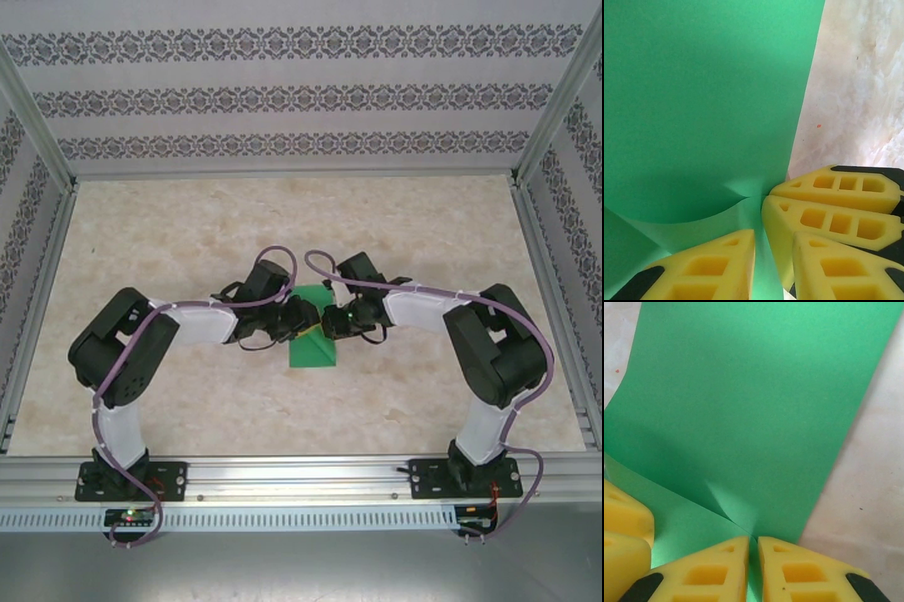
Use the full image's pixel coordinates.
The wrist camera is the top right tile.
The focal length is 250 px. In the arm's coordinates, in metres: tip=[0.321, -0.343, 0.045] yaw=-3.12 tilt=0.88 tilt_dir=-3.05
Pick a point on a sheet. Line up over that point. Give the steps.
Sheet: pixel (690, 106)
Going straight down, the gripper lands at: (728, 213)
Error right in the picture ≈ -0.011 m
Error up in the picture ≈ 0.050 m
Picture right, in the arm's axes = (cos(yaw), sin(yaw)) = (cos(-3.12), sin(-3.12)) = (-1.000, -0.022)
Picture up, in the arm's axes = (-sin(yaw), cos(yaw)) = (0.022, -1.000)
Move = error right × picture right + error up × picture up = -0.011 × (-1.000, -0.022) + 0.050 × (0.022, -1.000) = (0.012, -0.050) m
Target = tip + move = (0.321, -0.343) + (0.012, -0.050) = (0.333, -0.393) m
Length of the move = √(0.012² + (-0.050)²) = 0.051 m
Lined up before moving (within 0.02 m)? 0.051 ≥ 0.02, so no
